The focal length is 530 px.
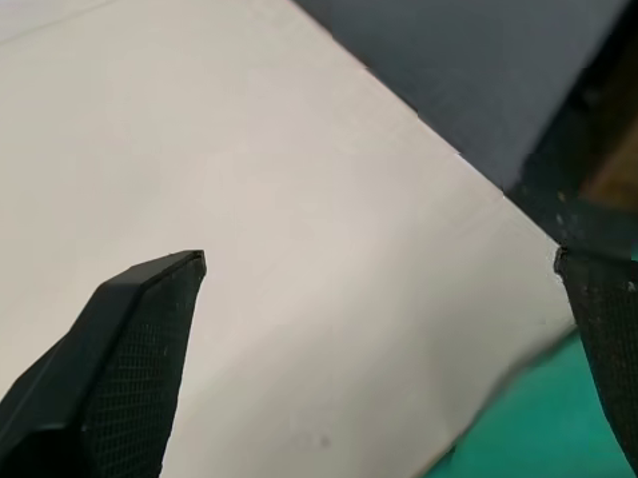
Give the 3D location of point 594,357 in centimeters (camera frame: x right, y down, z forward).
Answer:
(4.8, 2.0, 9.0)

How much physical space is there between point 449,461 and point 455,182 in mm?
169

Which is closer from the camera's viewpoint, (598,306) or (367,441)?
(598,306)

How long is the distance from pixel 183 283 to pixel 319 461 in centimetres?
16.7

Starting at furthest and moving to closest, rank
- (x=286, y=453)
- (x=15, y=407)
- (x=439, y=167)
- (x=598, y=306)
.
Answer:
(x=439, y=167) > (x=286, y=453) > (x=598, y=306) > (x=15, y=407)

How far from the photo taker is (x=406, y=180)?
33.2 centimetres

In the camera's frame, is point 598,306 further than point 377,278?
No

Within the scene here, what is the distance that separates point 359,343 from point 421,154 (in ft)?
0.476

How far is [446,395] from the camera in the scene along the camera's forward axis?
0.842 feet

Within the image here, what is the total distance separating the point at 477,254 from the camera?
0.306m

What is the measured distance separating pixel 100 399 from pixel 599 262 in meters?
0.079

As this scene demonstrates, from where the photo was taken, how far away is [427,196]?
1.073 ft

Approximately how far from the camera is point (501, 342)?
27.5 centimetres

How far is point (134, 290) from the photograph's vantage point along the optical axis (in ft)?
0.251

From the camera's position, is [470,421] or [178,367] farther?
[470,421]

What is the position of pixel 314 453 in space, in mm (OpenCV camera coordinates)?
(-2, 95, 234)

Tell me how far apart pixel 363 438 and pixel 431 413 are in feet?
0.117

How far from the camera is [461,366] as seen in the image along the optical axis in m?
0.266

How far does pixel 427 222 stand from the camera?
0.315 meters

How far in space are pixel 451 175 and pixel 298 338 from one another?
0.154m

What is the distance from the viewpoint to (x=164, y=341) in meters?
0.084

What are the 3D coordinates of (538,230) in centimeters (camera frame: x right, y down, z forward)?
(13.7, -0.5, 32.3)

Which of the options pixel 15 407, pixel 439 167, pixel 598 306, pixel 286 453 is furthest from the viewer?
pixel 439 167
